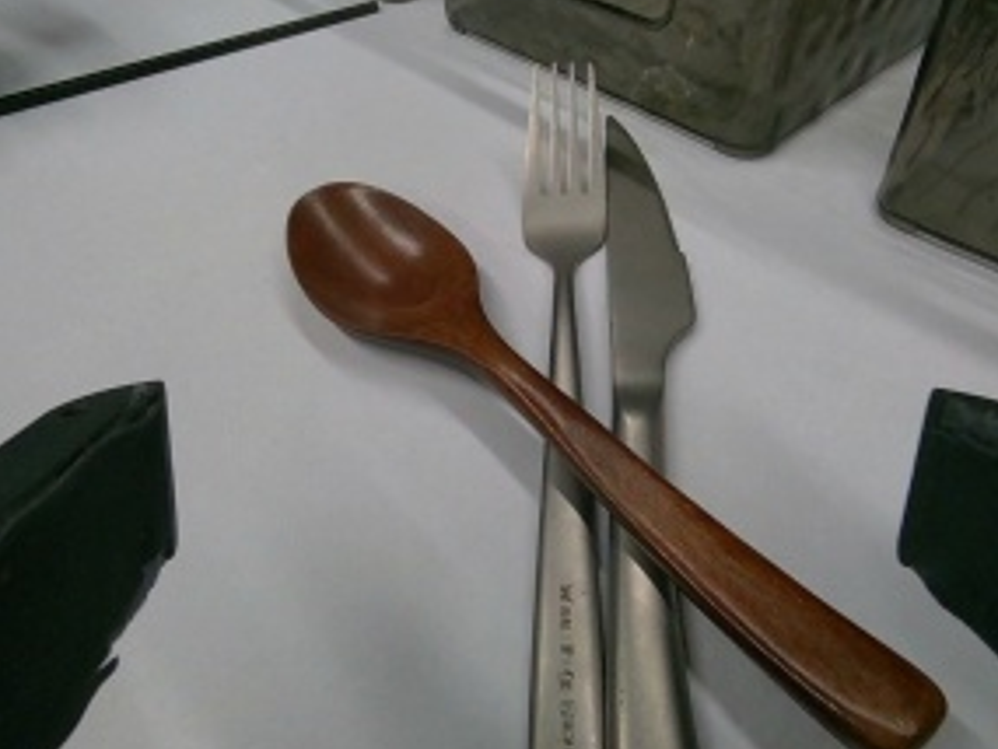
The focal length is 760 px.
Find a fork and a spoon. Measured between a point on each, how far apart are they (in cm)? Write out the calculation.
Fork: pixel (565, 204), depth ~ 21.9 cm
Spoon: pixel (383, 267), depth ~ 18.7 cm
Difference in the image plane ~ 5.4 cm
Depth difference = 21.9 - 18.7 = 3.2 cm
Distance = sqrt(difference in the image plane**2 + depth difference**2) = sqrt(5.4**2 + 3.2**2) = 6.3 cm
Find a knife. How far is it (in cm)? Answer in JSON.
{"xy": [653, 306], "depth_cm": 18.7}
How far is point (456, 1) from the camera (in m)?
0.292
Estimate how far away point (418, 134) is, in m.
0.256
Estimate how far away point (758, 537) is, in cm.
14.6
